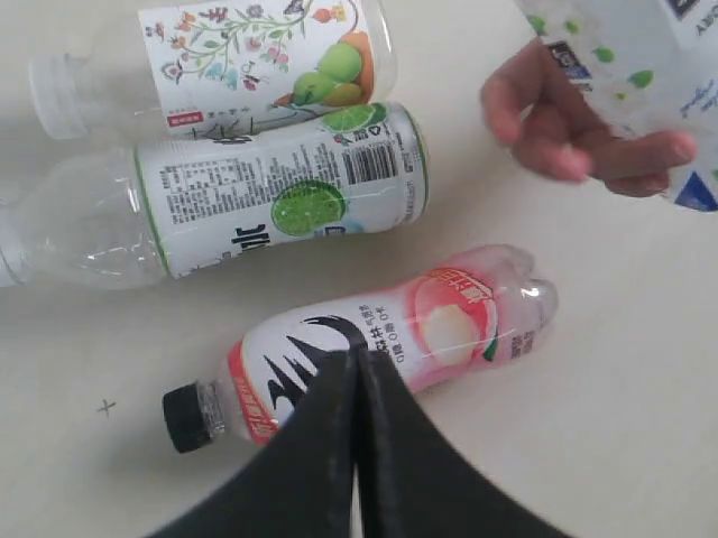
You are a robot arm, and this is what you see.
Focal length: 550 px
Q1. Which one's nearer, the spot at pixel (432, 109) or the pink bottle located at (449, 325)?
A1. pink bottle located at (449, 325)

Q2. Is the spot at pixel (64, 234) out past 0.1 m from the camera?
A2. Yes.

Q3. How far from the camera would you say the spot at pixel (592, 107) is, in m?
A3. 0.217

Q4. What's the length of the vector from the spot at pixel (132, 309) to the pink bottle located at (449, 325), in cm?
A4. 17.3

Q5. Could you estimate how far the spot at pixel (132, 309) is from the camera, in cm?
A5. 30.7

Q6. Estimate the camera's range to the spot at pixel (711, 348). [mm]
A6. 381

